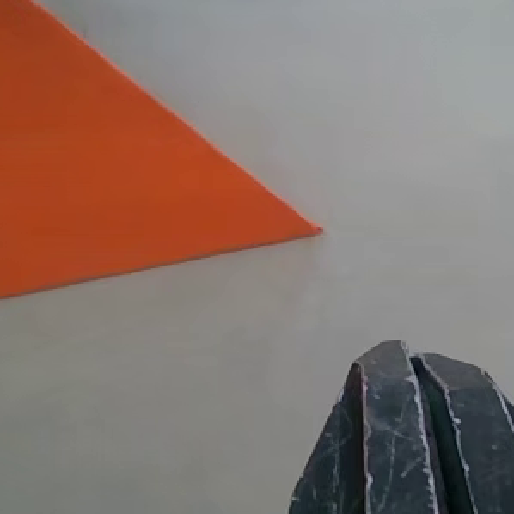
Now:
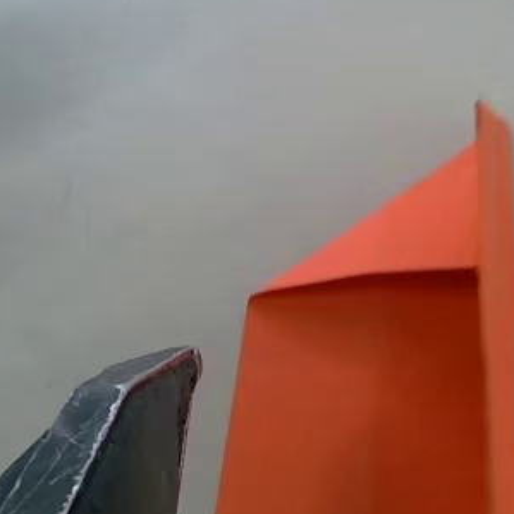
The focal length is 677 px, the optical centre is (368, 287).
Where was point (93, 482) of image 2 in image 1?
on the gripper
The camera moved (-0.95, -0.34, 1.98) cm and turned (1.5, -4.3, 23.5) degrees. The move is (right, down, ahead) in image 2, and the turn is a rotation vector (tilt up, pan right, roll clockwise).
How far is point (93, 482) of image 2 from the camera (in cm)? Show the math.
In image 1: it moves with the camera, so can't triangulate
Depth ≈ 6.4 cm
